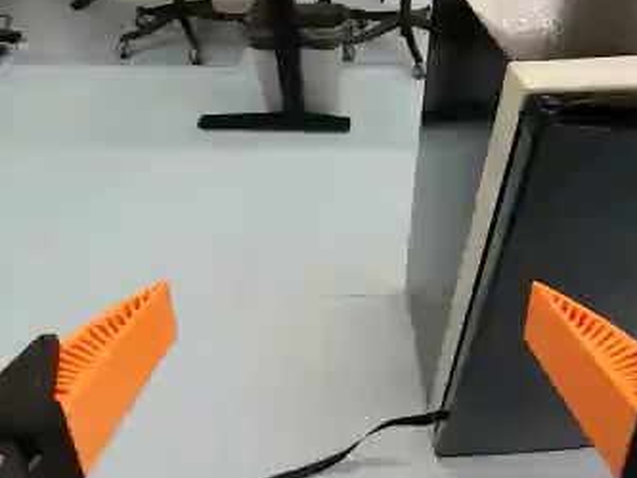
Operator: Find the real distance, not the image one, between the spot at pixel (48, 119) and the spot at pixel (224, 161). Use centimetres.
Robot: About 80.6 centimetres
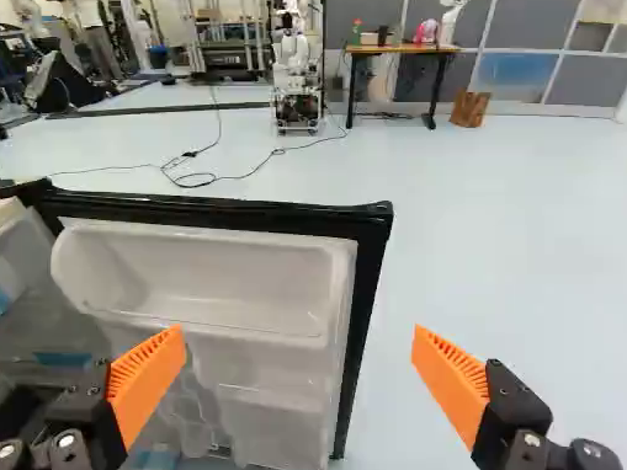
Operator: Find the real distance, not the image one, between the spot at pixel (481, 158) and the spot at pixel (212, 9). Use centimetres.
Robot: About 536.9 centimetres
